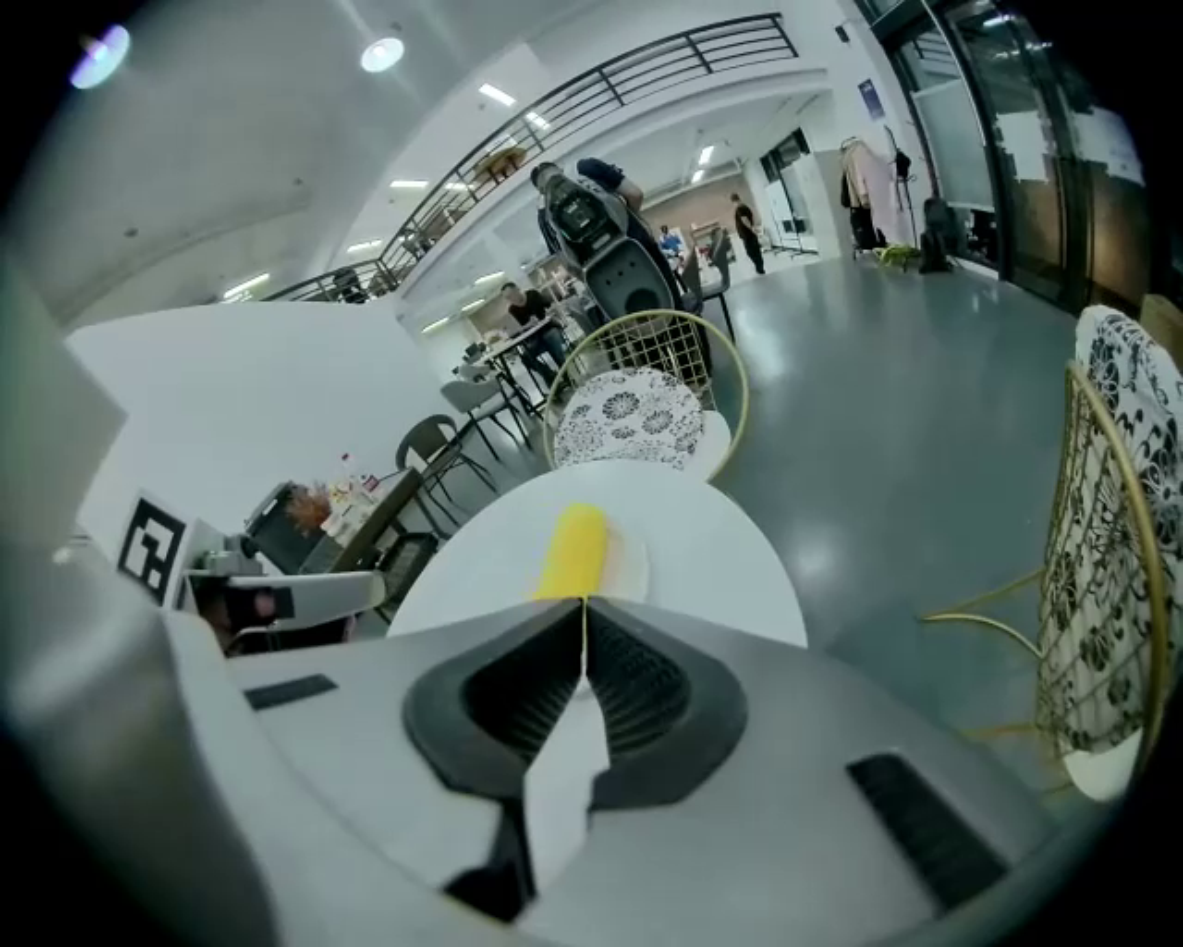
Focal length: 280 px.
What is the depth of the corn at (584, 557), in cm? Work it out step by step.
Actual size ≈ 5.1 cm
Edges: (549, 547), (604, 563)
Apparent size = √((604 - 549)² + (563 - 547)²) = 57 px
Depth = focal length × actual size / apparent size = 280 × 5.1 / 57 = 25.1 cm
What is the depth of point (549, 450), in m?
0.769
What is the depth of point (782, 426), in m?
1.156
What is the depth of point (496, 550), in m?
0.375
